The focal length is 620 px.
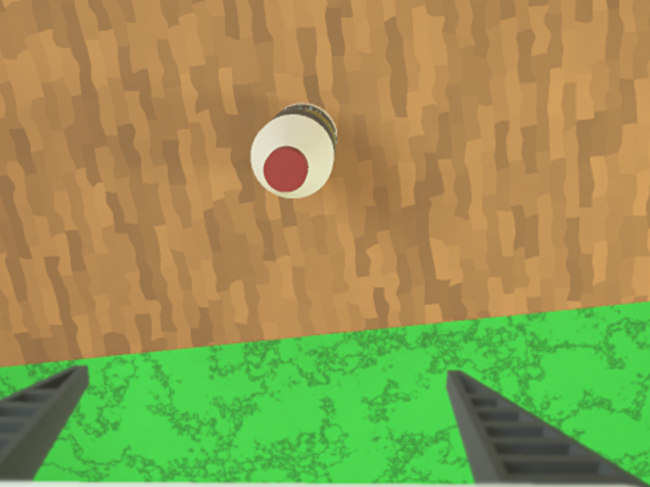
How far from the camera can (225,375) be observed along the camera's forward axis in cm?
143.3

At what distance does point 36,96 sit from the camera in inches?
22.26

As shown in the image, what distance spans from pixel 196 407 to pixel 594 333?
0.910 metres

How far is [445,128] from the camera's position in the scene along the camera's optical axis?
1.826 ft

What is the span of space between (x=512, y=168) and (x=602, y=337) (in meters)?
0.947

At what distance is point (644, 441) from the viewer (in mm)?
1436

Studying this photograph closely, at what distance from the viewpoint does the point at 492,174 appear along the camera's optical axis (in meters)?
0.568

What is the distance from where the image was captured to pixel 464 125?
0.555 meters

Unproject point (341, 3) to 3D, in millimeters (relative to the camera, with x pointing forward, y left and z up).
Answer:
(527, -14, 206)

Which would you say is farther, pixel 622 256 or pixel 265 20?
pixel 622 256

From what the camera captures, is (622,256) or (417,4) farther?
(622,256)

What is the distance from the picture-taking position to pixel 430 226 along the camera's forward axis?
0.586 m

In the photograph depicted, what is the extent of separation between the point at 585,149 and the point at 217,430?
1165mm

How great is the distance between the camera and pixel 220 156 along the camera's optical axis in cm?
57.5

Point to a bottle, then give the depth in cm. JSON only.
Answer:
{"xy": [295, 151], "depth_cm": 41.8}

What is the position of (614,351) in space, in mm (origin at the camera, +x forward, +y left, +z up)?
(1369, -638, -239)

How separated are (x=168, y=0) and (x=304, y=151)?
212 mm
